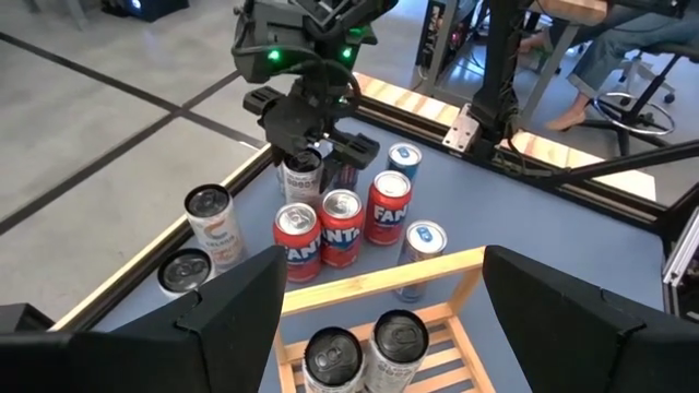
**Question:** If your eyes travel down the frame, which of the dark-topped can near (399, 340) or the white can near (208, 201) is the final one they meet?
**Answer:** the dark-topped can

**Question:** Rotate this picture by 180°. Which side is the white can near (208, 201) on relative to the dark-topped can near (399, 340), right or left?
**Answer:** right

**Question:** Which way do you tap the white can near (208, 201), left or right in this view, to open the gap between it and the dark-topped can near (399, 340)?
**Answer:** left

